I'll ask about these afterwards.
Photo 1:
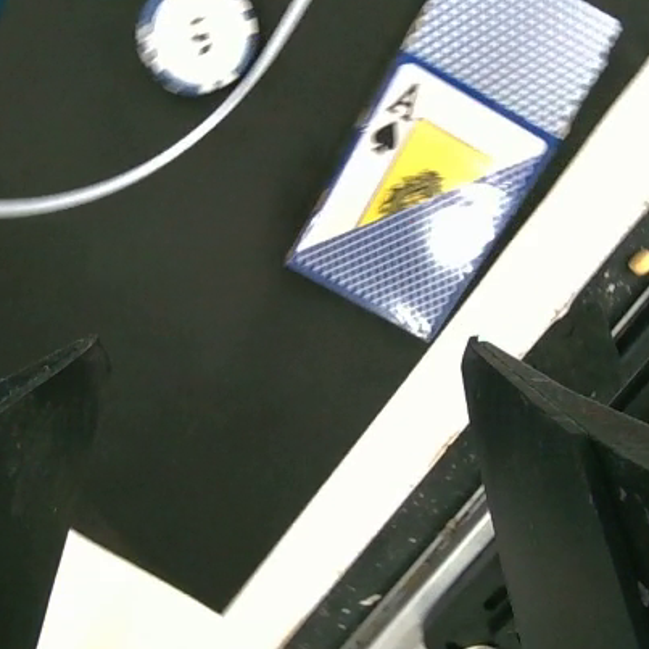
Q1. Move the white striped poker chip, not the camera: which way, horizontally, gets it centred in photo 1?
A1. Right.

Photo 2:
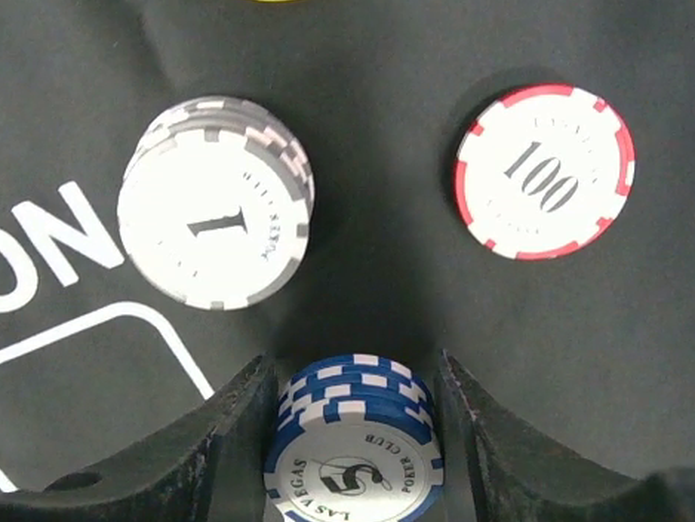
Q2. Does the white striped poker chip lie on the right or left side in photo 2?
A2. Right.

